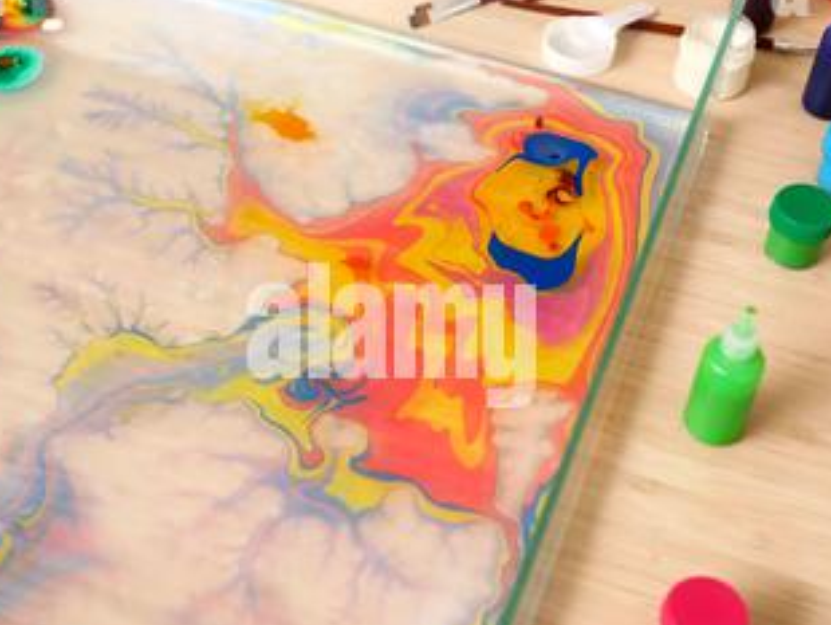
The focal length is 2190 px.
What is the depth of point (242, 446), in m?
0.944
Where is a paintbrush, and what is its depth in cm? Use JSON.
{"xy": [652, 25], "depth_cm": 111.1}
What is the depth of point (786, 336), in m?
0.989
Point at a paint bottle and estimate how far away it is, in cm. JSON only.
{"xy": [725, 384], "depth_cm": 92.0}
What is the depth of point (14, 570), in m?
0.906
